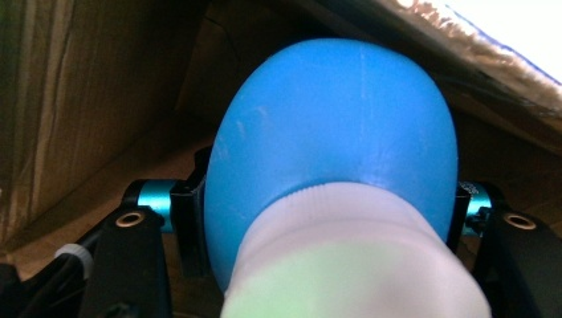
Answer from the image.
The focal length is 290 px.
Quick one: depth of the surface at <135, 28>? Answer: Approx. 0.102m.
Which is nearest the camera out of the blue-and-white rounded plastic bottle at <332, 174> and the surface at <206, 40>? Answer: The blue-and-white rounded plastic bottle at <332, 174>.
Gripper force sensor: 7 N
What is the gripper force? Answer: The gripper force is 7 N.
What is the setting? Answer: Inside a cardboard box
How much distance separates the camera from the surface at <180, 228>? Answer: Approx. 0.096m.
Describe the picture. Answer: A rounded blue plastic bottle with a whitish top sits between black gripper fingers inside a cardboard box.
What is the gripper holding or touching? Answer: A blue plastic bottle with a whitish top
